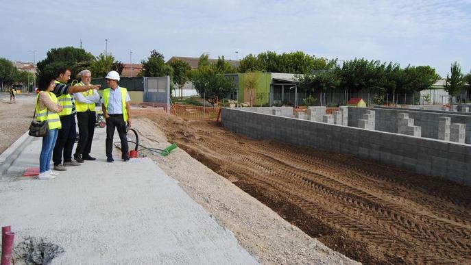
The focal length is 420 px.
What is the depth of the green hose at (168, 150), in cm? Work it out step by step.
Endpoints: (161, 155), (176, 144)
True size ≈ 42.3 cm
Apparent size = sqrt((176 - 161)^2 + (155 - 144)^2) = 19 px
Depth = focal length * true size / apparent size = 420 * 42.3 / 19 = 935.1 cm
